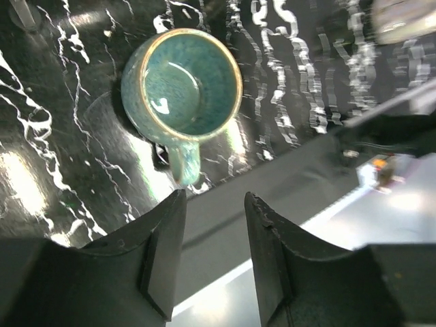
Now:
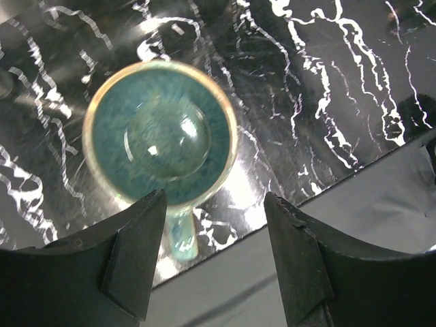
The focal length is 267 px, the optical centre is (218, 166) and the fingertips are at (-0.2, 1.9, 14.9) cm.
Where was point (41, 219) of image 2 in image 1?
[45, 148]
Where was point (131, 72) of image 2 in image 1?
[181, 33]
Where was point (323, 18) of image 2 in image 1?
[282, 34]
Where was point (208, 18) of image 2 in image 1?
[209, 11]
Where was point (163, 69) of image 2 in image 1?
[200, 37]
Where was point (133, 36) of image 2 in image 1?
[150, 9]
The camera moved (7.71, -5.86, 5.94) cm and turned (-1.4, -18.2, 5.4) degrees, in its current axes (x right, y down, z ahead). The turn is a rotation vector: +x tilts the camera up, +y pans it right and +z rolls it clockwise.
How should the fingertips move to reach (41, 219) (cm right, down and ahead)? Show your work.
Same point in image 1: (45, 148)
Lens distortion: small
With the camera's turn undone = (45, 148) rotated by (1.4, 18.2, -5.4) degrees = (146, 155)
Shift in x = 146 - 41 = 105 px
Pixels from centre = 146 - 218 = -72 px
Depth = (focal length × move right - pixels from centre × move ahead) / shift = (267 × 7.71 - (-72) × 5.94) / 105 = (2058.57 - (-427.68)) / 105 = 2486.25 / 105 = 23.7 cm
Right of the camera ≈ -16.0 cm
Down from the camera ≈ 4.8 cm
From the fingertips = (right, down, depth) - fingertips = (-16.0, 4.8, 23.7) - (-0.2, 1.9, 14.9) = (-15.8, 2.9, 8.8) cm
Is that point where the fingertips would close? no
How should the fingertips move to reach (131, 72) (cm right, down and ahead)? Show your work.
Same point in image 1: (181, 33)
Lens distortion: small
With the camera's turn undone = (181, 33) rotated by (1.4, 18.2, -5.4) degrees = (254, 25)
Shift in x = 254 - 131 = 123 px
Pixels from centre = 254 - 218 = 36 px
Depth = (focal length × move right - pixels from centre × move ahead) / shift = (267 × 7.71 - 36 × 5.94) / 123 = (2058.57 - 213.84) / 123 = 1844.73 / 123 = 15.0 cm
Right of the camera = (x - centre x) × depth / focal length = (131 - 218) × 15.0 / 267 = -4.9 cm
Down from the camera = (y - centre y) × depth / focal length = (72 - 166) × 15.0 / 267 = -5.3 cm
From the fingertips = (right, down, depth) - fingertips = (-4.9, -5.3, 15.0) - (-0.2, 1.9, 14.9) = (-4.7, -7.2, 0.1) cm
Is that point where the fingertips would close? no
